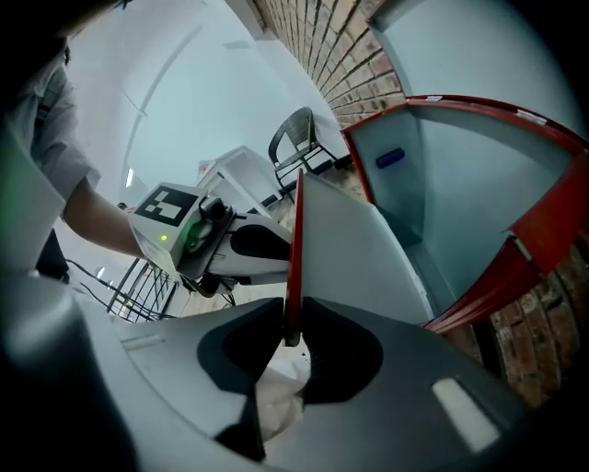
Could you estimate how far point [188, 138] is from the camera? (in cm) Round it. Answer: 119 centimetres
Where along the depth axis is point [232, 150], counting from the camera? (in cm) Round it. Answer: 110 centimetres
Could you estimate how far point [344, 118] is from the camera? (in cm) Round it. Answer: 76 centimetres
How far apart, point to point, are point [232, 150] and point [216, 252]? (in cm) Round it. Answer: 133 centimetres
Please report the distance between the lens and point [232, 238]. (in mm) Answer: 146 millimetres
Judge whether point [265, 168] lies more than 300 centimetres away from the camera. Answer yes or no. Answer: no
